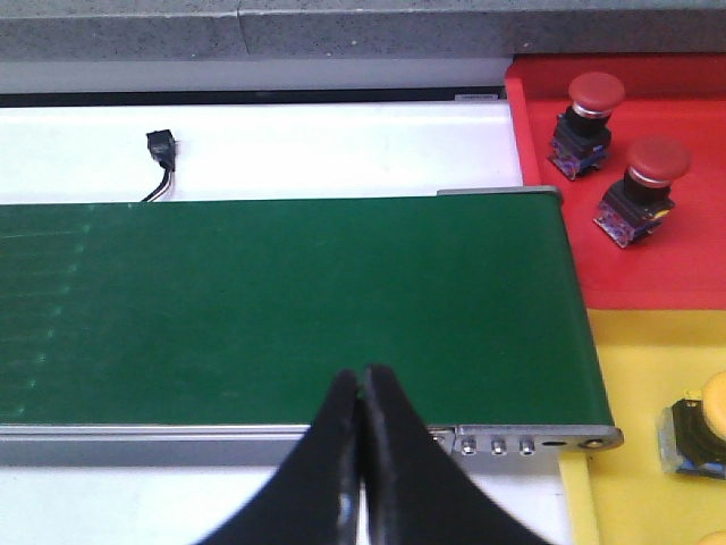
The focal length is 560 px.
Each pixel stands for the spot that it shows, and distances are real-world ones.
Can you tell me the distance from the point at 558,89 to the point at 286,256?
305 mm

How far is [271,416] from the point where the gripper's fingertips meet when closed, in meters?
0.180

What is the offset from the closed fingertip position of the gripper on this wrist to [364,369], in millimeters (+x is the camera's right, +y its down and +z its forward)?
(0, 26, 178)

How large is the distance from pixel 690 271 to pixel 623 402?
0.116 meters

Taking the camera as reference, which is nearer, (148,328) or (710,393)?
(710,393)

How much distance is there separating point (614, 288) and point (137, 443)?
31.7cm

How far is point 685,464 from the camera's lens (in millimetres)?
302

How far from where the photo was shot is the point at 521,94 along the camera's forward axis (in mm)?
467

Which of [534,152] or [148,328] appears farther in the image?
[534,152]

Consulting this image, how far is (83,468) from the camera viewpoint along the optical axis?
1.116 feet

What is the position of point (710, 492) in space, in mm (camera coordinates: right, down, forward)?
(195, 129, 312)

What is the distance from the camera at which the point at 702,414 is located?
0.918 feet

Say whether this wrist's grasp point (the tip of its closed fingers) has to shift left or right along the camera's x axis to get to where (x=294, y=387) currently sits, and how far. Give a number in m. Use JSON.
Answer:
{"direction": "left", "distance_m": 0.037}

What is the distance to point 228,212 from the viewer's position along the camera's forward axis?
0.359 m

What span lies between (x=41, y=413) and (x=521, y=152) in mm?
357

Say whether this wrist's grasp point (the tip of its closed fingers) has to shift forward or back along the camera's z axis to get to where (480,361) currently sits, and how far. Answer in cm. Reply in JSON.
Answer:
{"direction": "forward", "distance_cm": 17.8}

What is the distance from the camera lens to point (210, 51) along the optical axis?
47.1 cm

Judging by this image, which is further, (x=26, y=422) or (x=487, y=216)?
(x=487, y=216)

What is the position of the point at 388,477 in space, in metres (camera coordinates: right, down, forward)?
(0.004, 0.029, 0.075)

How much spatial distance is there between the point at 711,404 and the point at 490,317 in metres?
0.110

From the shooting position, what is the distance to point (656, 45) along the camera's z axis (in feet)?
1.462

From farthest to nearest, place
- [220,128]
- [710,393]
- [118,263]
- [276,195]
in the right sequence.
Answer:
[220,128]
[276,195]
[118,263]
[710,393]

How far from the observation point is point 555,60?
46.8cm

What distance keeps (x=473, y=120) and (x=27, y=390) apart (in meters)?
0.391

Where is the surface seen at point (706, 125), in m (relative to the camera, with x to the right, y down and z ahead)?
(0.293, -0.113, 0.476)

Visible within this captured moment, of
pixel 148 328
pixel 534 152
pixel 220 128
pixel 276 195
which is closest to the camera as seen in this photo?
pixel 148 328

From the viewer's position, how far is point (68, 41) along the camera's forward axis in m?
0.468
